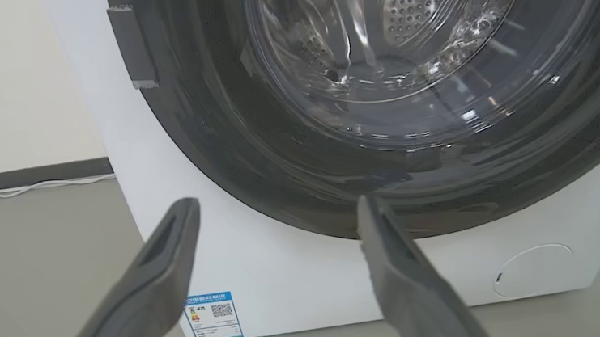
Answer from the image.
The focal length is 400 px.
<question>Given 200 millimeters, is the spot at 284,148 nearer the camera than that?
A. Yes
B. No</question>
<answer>B</answer>
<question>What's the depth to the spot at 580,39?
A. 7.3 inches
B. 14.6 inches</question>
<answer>B</answer>
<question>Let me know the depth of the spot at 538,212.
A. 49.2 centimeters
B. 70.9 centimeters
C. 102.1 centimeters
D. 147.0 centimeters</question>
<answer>A</answer>
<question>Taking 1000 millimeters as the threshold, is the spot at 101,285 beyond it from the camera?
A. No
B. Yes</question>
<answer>A</answer>
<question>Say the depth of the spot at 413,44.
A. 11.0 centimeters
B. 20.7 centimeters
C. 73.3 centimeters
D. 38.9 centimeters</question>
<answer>D</answer>
